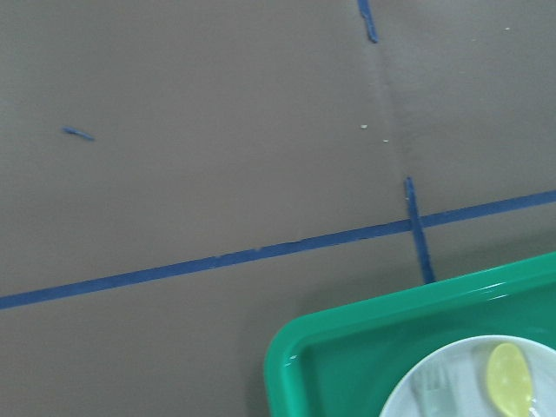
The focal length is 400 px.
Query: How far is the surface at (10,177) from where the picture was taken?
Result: around 13.8in
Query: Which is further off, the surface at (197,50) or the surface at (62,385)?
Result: the surface at (197,50)
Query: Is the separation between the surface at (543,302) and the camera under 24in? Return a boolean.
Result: true
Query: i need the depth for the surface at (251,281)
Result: around 13.1in
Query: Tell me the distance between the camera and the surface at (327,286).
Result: around 13.3in
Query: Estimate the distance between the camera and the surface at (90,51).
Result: around 14.7in
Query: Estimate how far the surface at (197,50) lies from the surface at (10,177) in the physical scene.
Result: around 7.9in
